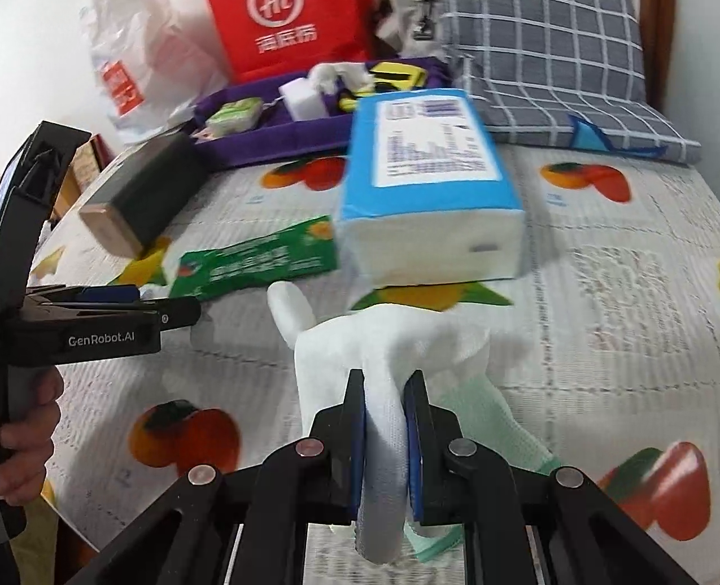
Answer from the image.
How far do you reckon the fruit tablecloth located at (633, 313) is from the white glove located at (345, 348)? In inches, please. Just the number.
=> 6.5
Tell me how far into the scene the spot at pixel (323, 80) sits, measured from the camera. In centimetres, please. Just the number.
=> 31.2
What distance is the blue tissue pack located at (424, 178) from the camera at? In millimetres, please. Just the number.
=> 167
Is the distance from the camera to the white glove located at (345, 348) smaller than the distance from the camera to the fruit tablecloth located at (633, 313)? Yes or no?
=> yes
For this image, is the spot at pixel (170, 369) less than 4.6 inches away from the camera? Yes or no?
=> no
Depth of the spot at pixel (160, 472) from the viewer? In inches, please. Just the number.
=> 6.0
